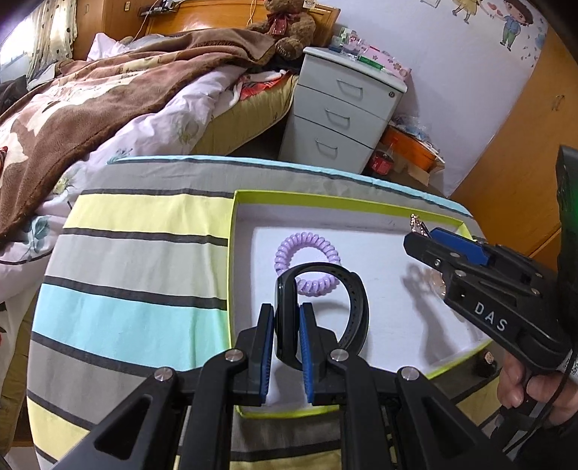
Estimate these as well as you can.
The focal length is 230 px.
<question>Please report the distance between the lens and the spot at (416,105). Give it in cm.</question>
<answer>98 centimetres</answer>
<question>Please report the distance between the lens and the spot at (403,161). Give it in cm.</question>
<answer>100 centimetres</answer>
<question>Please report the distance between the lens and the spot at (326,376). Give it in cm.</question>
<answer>7 centimetres</answer>
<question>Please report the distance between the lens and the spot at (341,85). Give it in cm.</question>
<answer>72 centimetres</answer>
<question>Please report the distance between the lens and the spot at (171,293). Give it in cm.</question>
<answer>14 centimetres</answer>
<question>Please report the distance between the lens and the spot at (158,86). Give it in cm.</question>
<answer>47 centimetres</answer>
